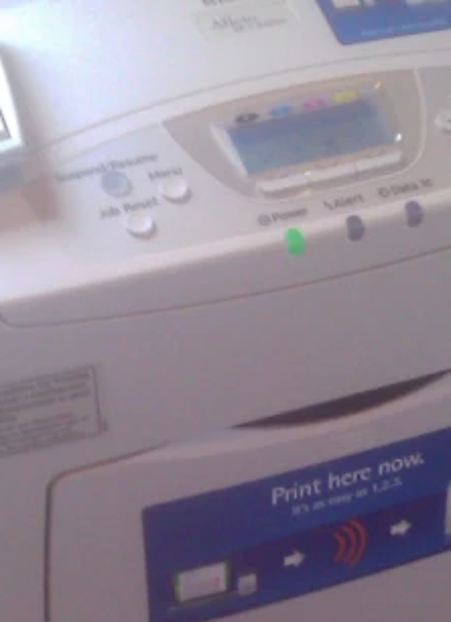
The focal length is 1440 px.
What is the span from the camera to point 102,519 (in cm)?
72

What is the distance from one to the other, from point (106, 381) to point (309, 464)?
0.45 ft

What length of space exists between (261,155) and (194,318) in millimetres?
92

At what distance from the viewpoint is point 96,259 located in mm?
659

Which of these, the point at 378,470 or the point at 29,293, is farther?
the point at 378,470

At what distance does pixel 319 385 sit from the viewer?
28.6 inches

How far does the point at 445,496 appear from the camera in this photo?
0.81m

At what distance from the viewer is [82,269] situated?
65cm

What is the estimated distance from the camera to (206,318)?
677 millimetres

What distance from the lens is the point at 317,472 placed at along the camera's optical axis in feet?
2.50

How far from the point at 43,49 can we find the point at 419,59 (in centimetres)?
19

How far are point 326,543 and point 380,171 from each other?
22cm

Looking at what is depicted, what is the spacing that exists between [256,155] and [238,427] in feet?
0.45

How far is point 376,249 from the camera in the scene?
2.27 ft

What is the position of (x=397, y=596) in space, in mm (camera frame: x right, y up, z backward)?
(101, -169, -843)

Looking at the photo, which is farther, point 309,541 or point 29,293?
point 309,541

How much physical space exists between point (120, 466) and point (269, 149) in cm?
17

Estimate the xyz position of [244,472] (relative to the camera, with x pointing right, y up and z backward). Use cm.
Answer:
(1, -8, -74)

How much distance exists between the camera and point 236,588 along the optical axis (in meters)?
0.79

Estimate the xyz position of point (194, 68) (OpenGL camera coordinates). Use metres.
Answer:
(-0.02, 0.12, -0.74)

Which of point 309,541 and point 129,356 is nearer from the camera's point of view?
point 129,356
